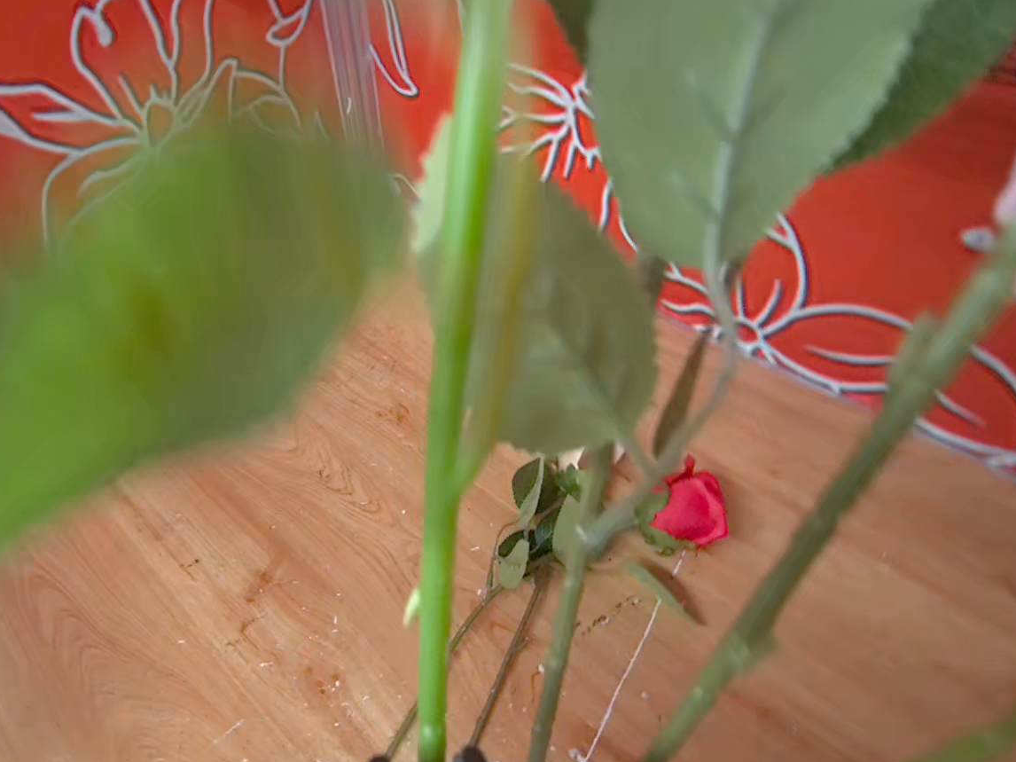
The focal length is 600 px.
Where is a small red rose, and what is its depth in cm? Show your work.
Location: (696, 516)
Endpoints: (682, 540), (710, 473)
Size in the image = √((710 − 682)² + (540 − 473)²) = 73 px
Physical size ≈ 4.6 cm
Depth = focal length × physical size ÷ size in the image = 600 × 4.6 ÷ 73 = 37.8 cm
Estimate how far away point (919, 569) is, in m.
0.399
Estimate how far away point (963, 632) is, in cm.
37.2
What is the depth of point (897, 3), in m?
0.078
